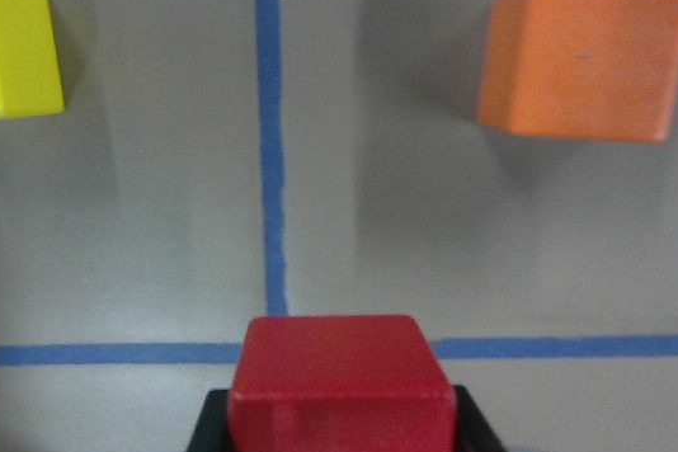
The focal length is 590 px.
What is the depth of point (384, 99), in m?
0.237
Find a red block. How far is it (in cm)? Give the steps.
Pixel: (343, 400)
Endpoints: (229, 413), (455, 413)
Span in pixels = 455 - 229 = 226 px
Actual span ~ 4.9 cm
Depth = focal length * actual span / span in pixels = 590 * 4.9 / 226 = 12.8 cm
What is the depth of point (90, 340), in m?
0.268
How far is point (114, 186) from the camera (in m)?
0.253
